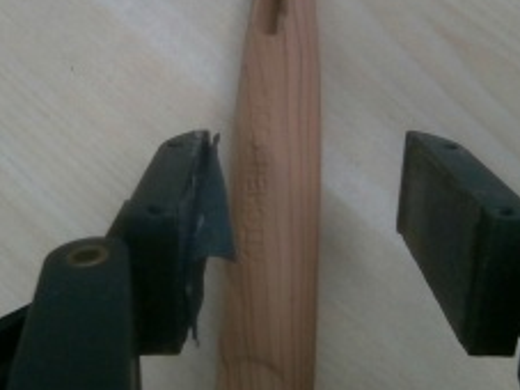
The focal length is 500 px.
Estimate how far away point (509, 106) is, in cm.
14.9
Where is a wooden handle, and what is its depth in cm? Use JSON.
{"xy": [266, 370], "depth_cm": 10.2}
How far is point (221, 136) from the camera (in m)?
0.138
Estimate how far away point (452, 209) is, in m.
0.080
